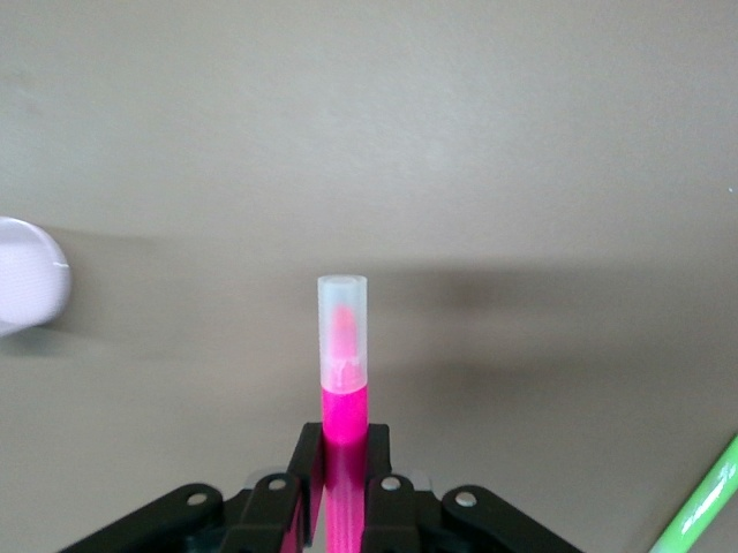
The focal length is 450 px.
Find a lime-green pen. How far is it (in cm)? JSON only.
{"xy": [713, 492], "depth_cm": 28.7}
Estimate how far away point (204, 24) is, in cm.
28.3
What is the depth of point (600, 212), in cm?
27.5
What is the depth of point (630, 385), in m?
0.292
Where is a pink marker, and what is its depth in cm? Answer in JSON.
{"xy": [341, 294], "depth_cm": 13.4}
